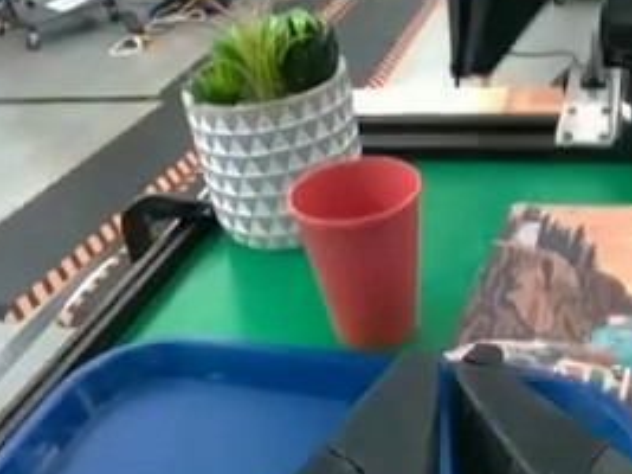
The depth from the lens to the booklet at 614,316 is 54 centimetres.
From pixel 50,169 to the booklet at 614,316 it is 319 centimetres.
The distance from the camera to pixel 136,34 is 487 centimetres.
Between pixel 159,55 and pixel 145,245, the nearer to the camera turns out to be pixel 145,245.
